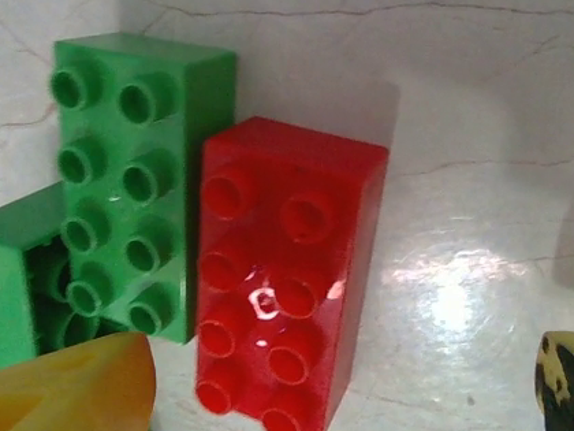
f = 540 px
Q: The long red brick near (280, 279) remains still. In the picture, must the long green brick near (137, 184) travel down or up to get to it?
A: down
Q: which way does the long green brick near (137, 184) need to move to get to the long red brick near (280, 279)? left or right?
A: right
